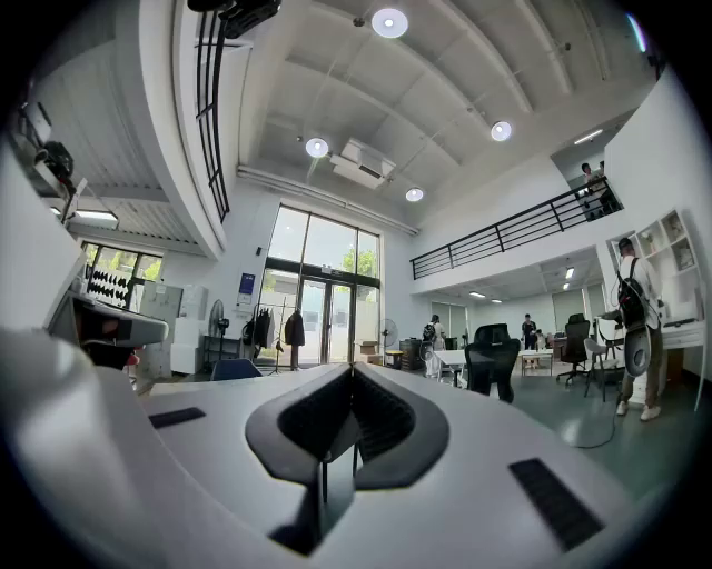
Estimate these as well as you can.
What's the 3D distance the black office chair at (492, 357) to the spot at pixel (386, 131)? 5.61 metres
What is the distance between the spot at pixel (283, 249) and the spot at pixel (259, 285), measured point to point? 1.23 metres
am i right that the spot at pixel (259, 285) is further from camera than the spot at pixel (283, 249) nope
